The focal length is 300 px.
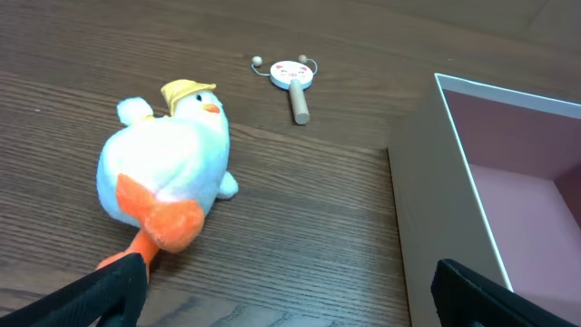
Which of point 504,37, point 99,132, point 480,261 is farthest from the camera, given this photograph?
point 504,37

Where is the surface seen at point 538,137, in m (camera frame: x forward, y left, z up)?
(0.280, -0.237, 0.026)

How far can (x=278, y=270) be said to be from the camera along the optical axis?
8.32 inches

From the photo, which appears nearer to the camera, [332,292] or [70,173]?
[332,292]

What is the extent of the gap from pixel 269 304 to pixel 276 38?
336 mm

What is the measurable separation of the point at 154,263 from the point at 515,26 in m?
0.688

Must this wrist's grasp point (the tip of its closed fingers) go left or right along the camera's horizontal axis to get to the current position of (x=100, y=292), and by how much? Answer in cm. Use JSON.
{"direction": "left", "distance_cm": 4.7}

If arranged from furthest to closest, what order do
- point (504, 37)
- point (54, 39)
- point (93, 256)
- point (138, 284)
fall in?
point (504, 37), point (54, 39), point (93, 256), point (138, 284)

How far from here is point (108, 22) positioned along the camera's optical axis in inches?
14.22

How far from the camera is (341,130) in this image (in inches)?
12.29

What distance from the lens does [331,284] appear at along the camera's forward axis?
211 millimetres

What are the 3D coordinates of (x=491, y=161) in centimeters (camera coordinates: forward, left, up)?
(30.6, -20.8, 0.3)

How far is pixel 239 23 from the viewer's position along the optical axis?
0.411 meters

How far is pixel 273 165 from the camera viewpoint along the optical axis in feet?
0.879

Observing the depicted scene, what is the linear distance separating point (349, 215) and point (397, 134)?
0.329 ft

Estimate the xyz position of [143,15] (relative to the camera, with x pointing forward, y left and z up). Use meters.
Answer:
(0.383, 0.196, 0.195)

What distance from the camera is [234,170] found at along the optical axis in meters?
0.258

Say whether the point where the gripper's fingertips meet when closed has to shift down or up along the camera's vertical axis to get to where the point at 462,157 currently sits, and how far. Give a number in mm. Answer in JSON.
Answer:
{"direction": "up", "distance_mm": 38}

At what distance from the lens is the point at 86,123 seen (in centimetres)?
26.1

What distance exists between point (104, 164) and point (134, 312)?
0.350 ft

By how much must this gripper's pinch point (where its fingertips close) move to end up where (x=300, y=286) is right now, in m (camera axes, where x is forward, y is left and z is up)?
(0.111, -0.006, -0.052)

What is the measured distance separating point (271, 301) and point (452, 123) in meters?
0.174

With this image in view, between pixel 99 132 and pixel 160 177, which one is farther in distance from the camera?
pixel 99 132

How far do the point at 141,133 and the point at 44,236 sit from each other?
0.107 meters

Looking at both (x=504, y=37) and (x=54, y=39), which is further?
(x=504, y=37)

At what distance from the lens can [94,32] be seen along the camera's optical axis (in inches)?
13.59

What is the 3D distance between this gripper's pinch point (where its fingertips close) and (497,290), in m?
0.057
